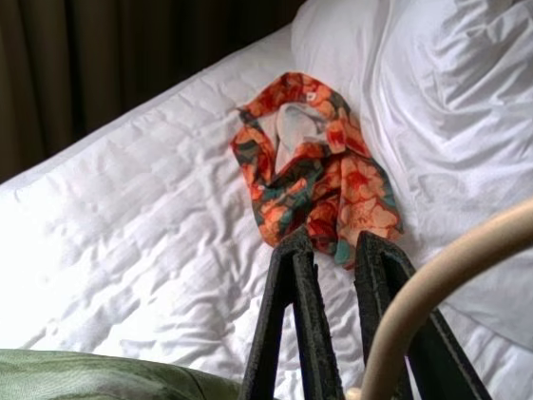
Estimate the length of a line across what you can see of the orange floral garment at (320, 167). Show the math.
Real size ≈ 22.5 cm
Opposite edges: (253, 204), (364, 145)
Size in the image = √((364 - 253)² + (204 - 145)²) = 126 px
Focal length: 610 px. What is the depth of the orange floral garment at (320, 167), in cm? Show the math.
Distance = focal length · real size / size in the image = 610 · 22.5 / 126 = 108.9 cm
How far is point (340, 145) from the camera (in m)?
1.066
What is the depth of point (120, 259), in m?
0.986
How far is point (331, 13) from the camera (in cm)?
125.3
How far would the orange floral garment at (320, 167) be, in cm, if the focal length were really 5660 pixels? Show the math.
Distance = focal length · real size / size in the image = 5660 · 22.5 / 126 = 1010.7 cm
